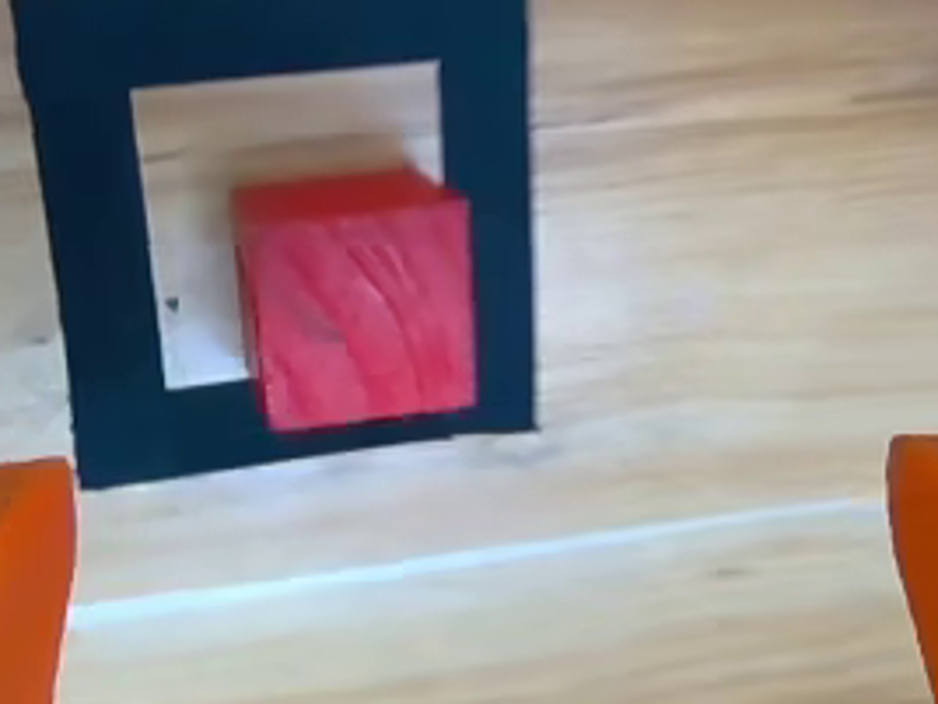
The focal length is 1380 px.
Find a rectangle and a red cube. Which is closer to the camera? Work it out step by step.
Rectangle: pixel (78, 243), depth ≈ 28.0 cm
Red cube: pixel (358, 302), depth ≈ 25.3 cm
Comparison: 25.3 < 28.0
Answer: red cube
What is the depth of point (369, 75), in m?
0.280
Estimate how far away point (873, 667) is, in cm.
35.2
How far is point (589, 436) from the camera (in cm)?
31.5
